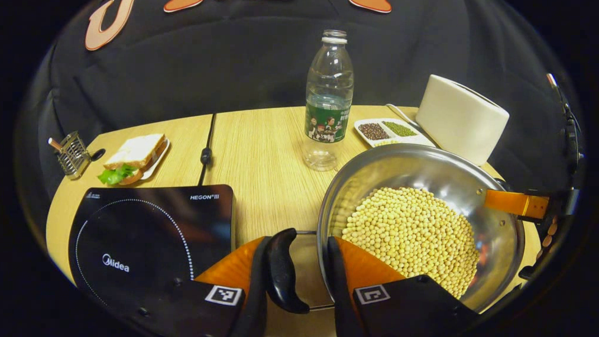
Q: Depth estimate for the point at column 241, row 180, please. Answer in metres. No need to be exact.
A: 0.27m
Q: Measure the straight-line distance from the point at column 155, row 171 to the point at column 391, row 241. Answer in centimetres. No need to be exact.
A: 39cm
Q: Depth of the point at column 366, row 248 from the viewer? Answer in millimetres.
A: 179mm
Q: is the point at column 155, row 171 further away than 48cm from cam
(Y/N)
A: N
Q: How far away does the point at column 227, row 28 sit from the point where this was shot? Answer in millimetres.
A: 319mm
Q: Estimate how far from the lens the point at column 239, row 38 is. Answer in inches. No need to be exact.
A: 14in
